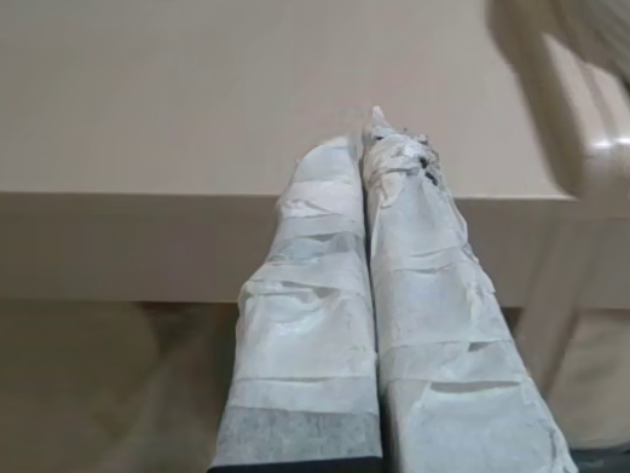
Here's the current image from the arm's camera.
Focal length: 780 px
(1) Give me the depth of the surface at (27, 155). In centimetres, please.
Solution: 39.3 centimetres
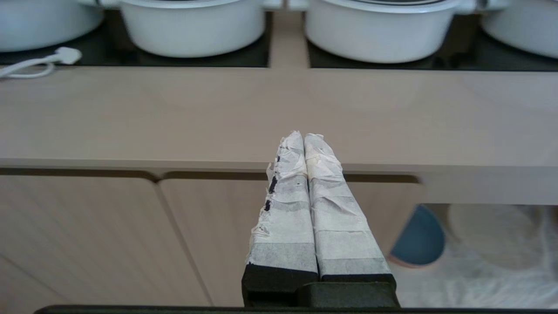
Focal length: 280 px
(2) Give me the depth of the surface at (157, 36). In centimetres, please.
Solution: 55.1 centimetres
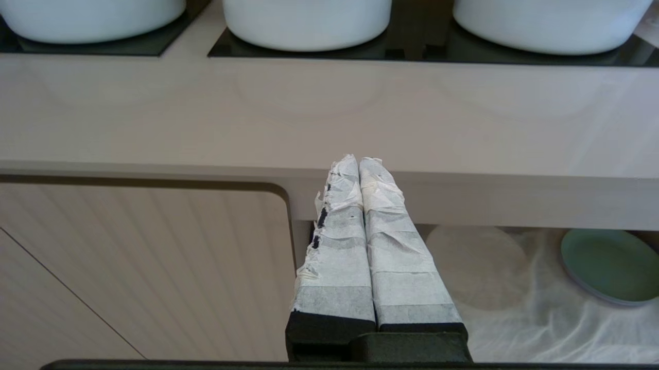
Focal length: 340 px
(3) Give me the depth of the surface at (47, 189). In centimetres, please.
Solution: 38.2 centimetres
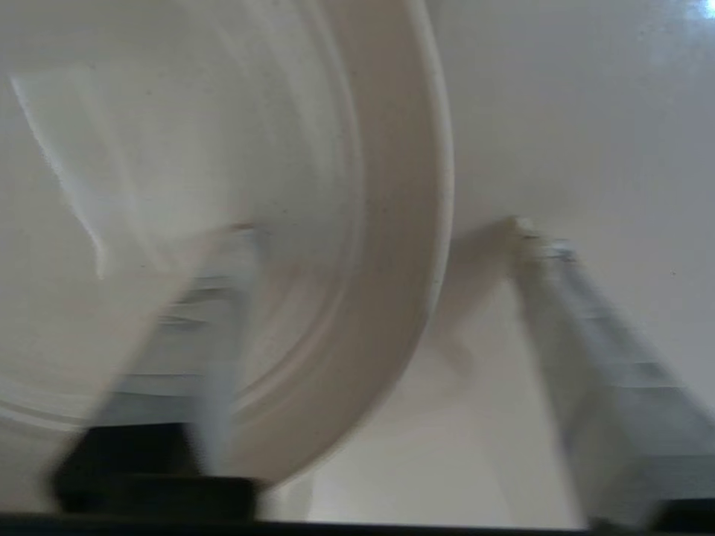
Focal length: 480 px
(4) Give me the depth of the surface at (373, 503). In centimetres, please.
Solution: 23.5 centimetres
